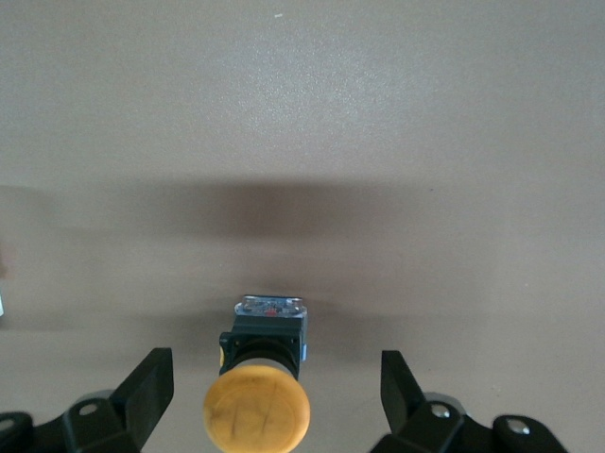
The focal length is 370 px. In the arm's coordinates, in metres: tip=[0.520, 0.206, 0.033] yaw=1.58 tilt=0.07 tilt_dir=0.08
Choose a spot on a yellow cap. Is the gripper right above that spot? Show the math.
Yellow cap: at (257, 410)
Where the gripper would land: (280, 360)
Error right in the image ≈ -0.006 m
Error up in the image ≈ 0.002 m
Image right, in the arm's axes = (cos(yaw), sin(yaw)) = (cos(1.58), sin(1.58)) = (-0.009, 1.000)
Image up, in the arm's axes = (-sin(yaw), cos(yaw)) = (-1.000, -0.009)
Move = error right × image right + error up × image up = -0.006 × (-0.009, 1.000) + 0.002 × (-1.000, -0.009) = (-0.002, -0.006) m
Goal = tip + move = (0.520, 0.206) + (-0.002, -0.006) = (0.518, 0.200) m
Distance to move = √((-0.002)² + (-0.006)²) = 0.006 m
Lined up (within 0.02 m)? 0.006 < 0.02, so yes
